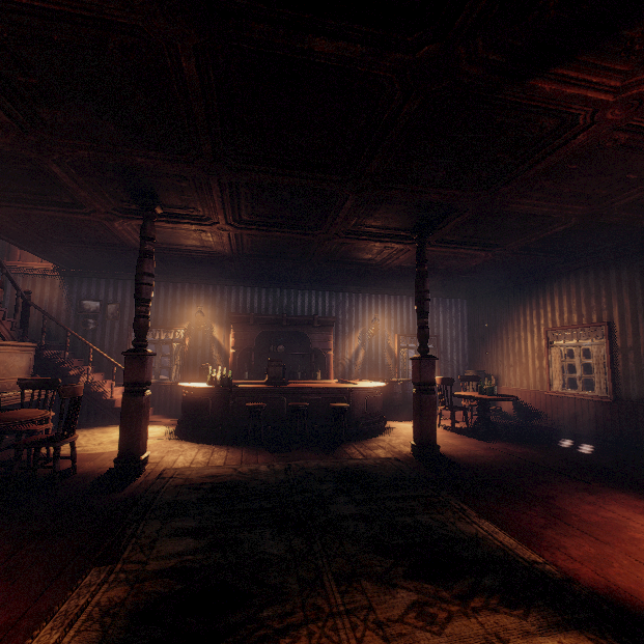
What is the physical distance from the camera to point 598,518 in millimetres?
3416

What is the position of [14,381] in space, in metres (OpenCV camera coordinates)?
(-5.96, 1.14, 6.40)

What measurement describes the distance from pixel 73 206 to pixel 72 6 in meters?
3.80

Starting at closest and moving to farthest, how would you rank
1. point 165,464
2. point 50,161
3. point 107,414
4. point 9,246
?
point 50,161 < point 165,464 < point 107,414 < point 9,246

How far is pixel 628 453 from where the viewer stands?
19.3 feet

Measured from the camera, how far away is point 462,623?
1.95m

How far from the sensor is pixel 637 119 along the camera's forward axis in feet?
10.7

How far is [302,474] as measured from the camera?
14.5 ft

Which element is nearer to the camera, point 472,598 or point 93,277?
point 472,598

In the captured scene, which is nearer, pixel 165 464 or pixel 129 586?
pixel 129 586

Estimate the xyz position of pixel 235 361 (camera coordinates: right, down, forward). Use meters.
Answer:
(-2.45, 1.12, 9.43)

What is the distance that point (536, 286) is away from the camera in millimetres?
8816

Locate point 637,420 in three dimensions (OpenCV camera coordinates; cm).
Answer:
(605, 189, 637)

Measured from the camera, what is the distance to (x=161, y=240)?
22.2ft

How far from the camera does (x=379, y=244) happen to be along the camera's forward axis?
6820 mm

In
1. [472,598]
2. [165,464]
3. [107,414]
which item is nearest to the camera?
[472,598]

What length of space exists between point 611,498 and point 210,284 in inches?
376

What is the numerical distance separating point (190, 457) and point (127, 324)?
569 cm

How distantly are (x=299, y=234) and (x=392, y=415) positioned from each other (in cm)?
563

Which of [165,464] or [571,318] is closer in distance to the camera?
[165,464]

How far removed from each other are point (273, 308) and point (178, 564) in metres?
8.07

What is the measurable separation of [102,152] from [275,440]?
17.3ft

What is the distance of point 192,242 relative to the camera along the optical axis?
6848 mm
